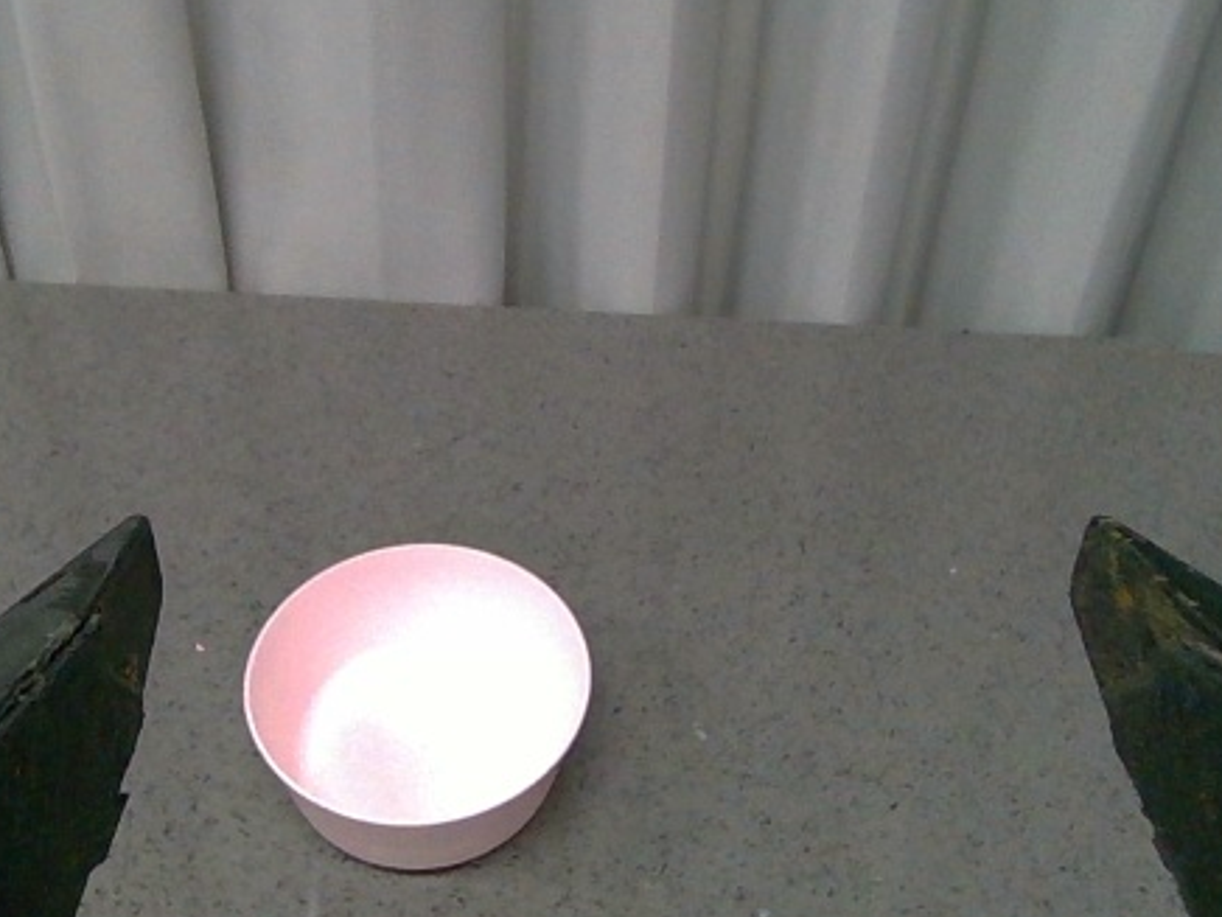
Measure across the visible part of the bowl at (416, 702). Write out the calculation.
True size ≈ 11.8 cm
Edges: (335, 568), (519, 829)
Size in pixels = sqrt((519 - 335)^2 + (829 - 568)^2) = 319 px
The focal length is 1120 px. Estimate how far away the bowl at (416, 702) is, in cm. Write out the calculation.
Distance from the camera = focal length * true size / size in pixels = 1120 * 11.8 / 319 = 41.4 cm
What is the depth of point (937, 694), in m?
0.441
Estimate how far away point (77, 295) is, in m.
0.704
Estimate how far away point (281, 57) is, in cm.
62.7
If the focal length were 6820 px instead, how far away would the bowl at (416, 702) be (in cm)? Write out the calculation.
Distance from the camera = focal length * true size / size in pixels = 6820 * 11.8 / 319 = 252.3 cm
